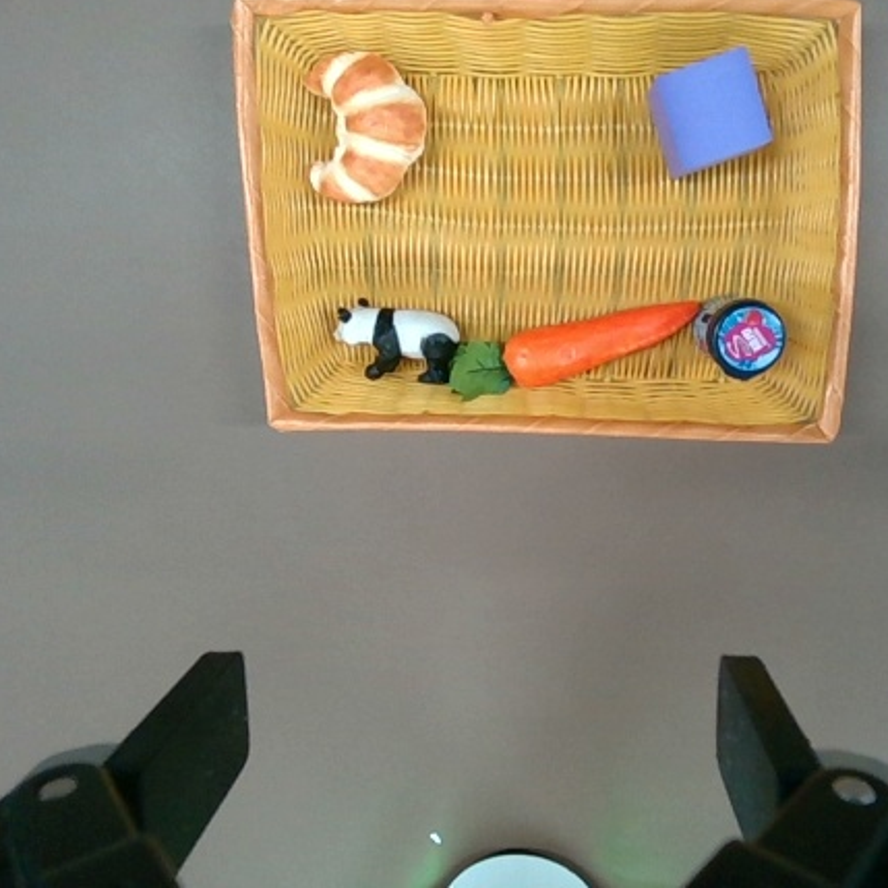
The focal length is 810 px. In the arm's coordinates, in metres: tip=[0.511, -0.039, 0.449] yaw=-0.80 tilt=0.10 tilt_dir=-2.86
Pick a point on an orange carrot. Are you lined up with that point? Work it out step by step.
Orange carrot: at (547, 354)
Going straight down, the gripper lands at: (544, 385)
Gap right in the picture ~ 0.002 m
Gap up in the picture ~ 0.023 m
Picture right, in the arm's axes = (cos(yaw), sin(yaw)) = (cos(-0.80), sin(-0.80)) = (0.697, -0.717)
Picture up, in the arm's axes = (-sin(yaw), cos(yaw)) = (0.717, 0.697)
Move = gap right * picture right + gap up * picture up = 0.002 * (0.697, -0.717) + 0.023 * (0.717, 0.697) = (0.018, 0.015) m
Goal = tip + move = (0.511, -0.039) + (0.018, 0.015) = (0.529, -0.024) m
Length of the move = sqrt(0.018**2 + 0.015**2) = 0.023 m
Lined up (within 0.02 m)? 0.023 >= 0.02, so no
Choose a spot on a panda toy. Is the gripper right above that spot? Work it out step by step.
Panda toy: at (408, 334)
Going straight down, the gripper lands at: (544, 385)
Gap right in the picture ~ -0.097 m
Gap up in the picture ~ 0.040 m
Picture right, in the arm's axes = (cos(yaw), sin(yaw)) = (cos(-0.80), sin(-0.80)) = (0.697, -0.717)
Picture up, in the arm's axes = (-sin(yaw), cos(yaw)) = (0.717, 0.697)
Move = gap right * picture right + gap up * picture up = -0.097 * (0.697, -0.717) + 0.040 * (0.717, 0.697) = (-0.039, 0.097) m
Goal = tip + move = (0.511, -0.039) + (-0.039, 0.097) = (0.472, 0.058) m
Length of the move = sqrt((-0.039)**2 + 0.097**2) = 0.105 m
Lined up (within 0.02 m)? 0.105 >= 0.02, so no
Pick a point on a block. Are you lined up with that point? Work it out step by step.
Block: at (706, 106)
Going straight down, the gripper lands at: (544, 385)
Gap right in the picture ~ 0.105 m
Gap up in the picture ~ 0.183 m
Picture right, in the arm's axes = (cos(yaw), sin(yaw)) = (cos(-0.80), sin(-0.80)) = (0.697, -0.717)
Picture up, in the arm's axes = (-sin(yaw), cos(yaw)) = (0.717, 0.697)
Move = gap right * picture right + gap up * picture up = 0.105 * (0.697, -0.717) + 0.183 * (0.717, 0.697) = (0.204, 0.052) m
Goal = tip + move = (0.511, -0.039) + (0.204, 0.052) = (0.715, 0.013) m
Length of the move = sqrt(0.204**2 + 0.052**2) = 0.211 m
Lined up (within 0.02 m)? 0.211 >= 0.02, so no
